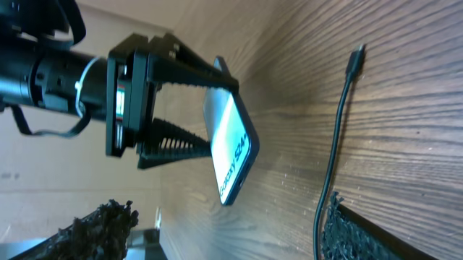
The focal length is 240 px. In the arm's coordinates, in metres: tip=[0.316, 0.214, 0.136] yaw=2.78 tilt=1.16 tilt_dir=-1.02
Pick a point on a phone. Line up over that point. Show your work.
Phone: pixel (232, 134)
Going straight down, the gripper lands at: (412, 195)
Gap right in the image ≈ -0.076 m
Gap up in the image ≈ 0.045 m
Image right, in the arm's axes = (cos(yaw), sin(yaw)) = (cos(2.78), sin(2.78)) = (-0.935, 0.354)
Image up, in the arm's axes = (-sin(yaw), cos(yaw)) = (-0.354, -0.935)
Move = gap right × image right + gap up × image up = -0.076 × (-0.935, 0.354) + 0.045 × (-0.354, -0.935) = (0.055, -0.069) m
New position = tip + move = (0.316, 0.214) + (0.055, -0.069) = (0.371, 0.145) m
Length of the move = √(0.055² + (-0.069)²) = 0.088 m
Lined up to begin with (within 0.02 m)? 0.088 ≥ 0.02, so no
